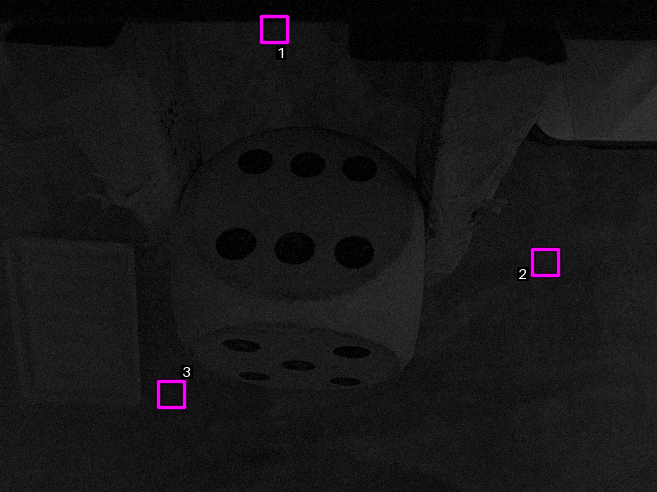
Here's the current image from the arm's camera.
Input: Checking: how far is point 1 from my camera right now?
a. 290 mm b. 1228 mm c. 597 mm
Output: c. 597 mm
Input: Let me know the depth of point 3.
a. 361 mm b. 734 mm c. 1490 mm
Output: b. 734 mm
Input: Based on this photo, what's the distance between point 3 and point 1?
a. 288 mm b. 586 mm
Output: b. 586 mm
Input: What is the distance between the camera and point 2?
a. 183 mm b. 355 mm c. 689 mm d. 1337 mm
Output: c. 689 mm
